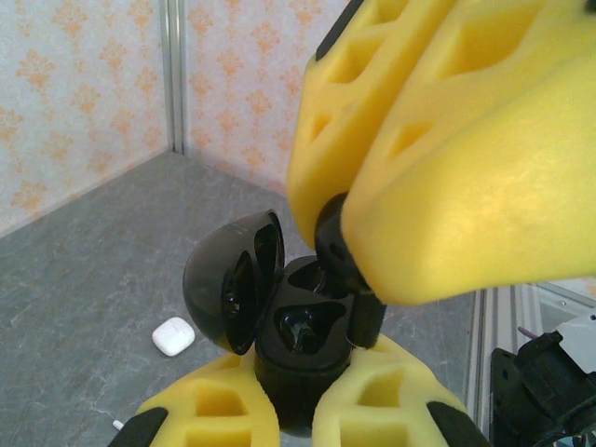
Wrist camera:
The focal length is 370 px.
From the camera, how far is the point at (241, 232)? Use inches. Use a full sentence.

The range from the camera to the point at (241, 232) is 3.3 inches.

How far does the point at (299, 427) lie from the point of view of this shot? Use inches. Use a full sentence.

The distance from the camera to the point at (299, 427) is 3.1 inches.

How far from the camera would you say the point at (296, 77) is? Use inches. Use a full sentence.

The picture puts the point at (296, 77) at a depth of 27.0 inches.

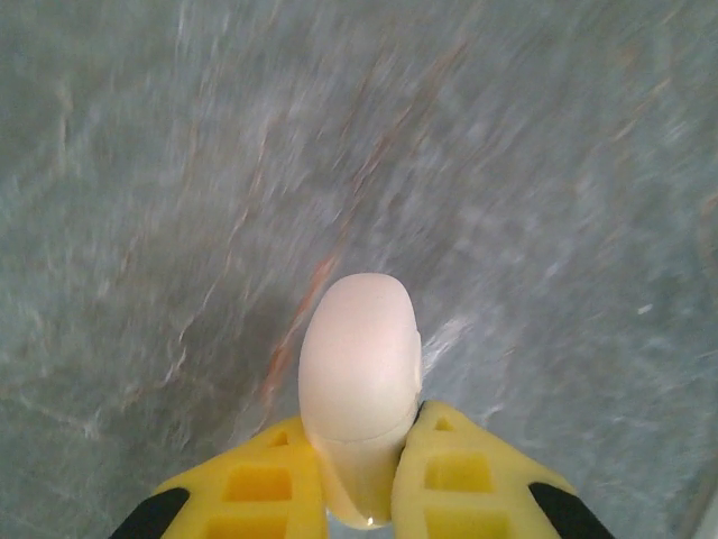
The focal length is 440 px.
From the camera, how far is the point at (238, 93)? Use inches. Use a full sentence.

The range from the camera to the point at (238, 93) is 5.9 inches.

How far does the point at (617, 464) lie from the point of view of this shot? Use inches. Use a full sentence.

The distance from the camera to the point at (617, 464) is 7.4 inches.

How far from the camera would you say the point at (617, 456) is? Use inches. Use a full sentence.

The picture puts the point at (617, 456) at a depth of 7.4 inches.

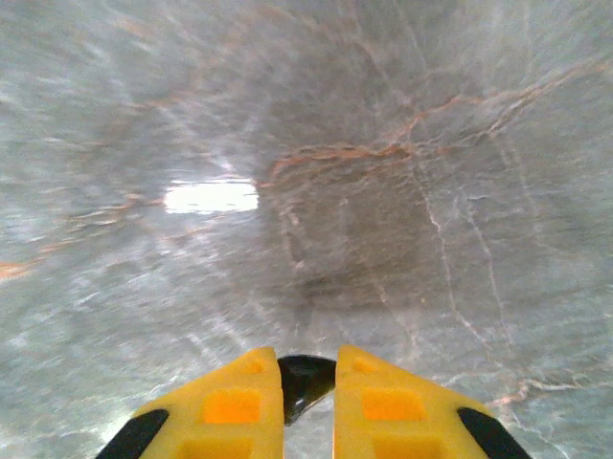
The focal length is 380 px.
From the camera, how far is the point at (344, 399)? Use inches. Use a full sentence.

The range from the camera to the point at (344, 399) is 2.6 inches.

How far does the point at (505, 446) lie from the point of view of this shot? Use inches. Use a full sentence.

The distance from the camera to the point at (505, 446) is 2.1 inches.

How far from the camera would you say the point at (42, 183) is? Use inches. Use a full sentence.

The picture puts the point at (42, 183) at a depth of 3.5 inches.

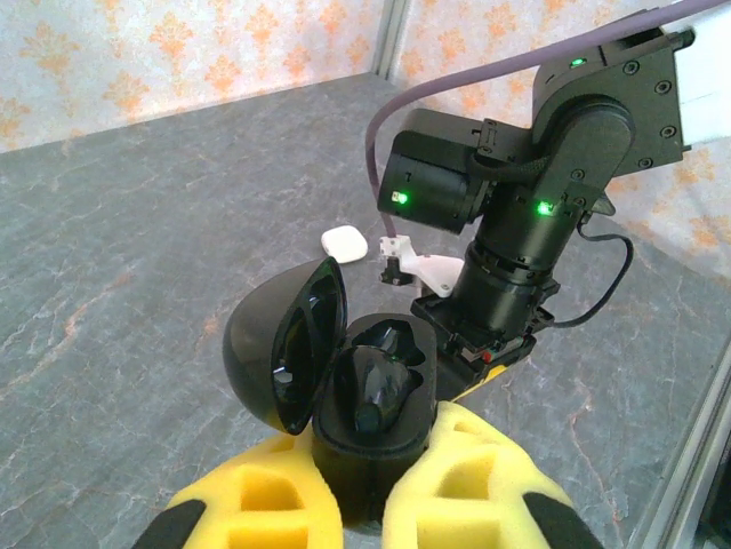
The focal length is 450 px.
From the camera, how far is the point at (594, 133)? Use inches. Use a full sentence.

The range from the camera to the point at (594, 133) is 8.2 inches.

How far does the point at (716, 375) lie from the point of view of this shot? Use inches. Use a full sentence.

The distance from the camera to the point at (716, 375) is 19.0 inches.

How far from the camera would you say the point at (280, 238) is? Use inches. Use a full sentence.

The picture puts the point at (280, 238) at a depth of 19.6 inches.

